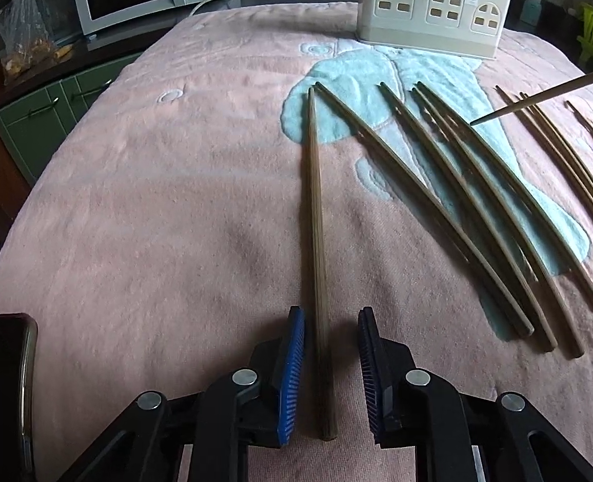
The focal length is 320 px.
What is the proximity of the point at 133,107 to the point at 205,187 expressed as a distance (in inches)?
6.12

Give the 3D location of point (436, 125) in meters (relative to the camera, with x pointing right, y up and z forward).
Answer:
(0.104, 0.088, 0.211)

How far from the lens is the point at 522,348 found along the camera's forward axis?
0.11 meters

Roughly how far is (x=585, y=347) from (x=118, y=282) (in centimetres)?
24.1

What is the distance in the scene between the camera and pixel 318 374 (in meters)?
0.11

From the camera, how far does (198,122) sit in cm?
22.0

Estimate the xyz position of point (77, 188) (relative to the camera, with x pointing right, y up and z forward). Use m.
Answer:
(-0.161, 0.037, 0.188)

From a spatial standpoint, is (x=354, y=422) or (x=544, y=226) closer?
(x=354, y=422)

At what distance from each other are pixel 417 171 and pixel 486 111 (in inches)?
4.94

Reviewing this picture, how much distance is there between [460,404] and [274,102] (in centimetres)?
23.1

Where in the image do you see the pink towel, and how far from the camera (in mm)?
(175, 193), 176 mm

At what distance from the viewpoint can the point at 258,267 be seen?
144 millimetres

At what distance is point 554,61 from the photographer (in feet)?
1.18

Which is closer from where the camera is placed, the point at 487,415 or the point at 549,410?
the point at 487,415

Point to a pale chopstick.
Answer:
(580,82)

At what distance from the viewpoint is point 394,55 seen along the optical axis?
295 millimetres

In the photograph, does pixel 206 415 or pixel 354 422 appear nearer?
pixel 206 415

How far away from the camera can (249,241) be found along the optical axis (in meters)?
0.15

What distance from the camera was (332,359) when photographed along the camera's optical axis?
118 mm
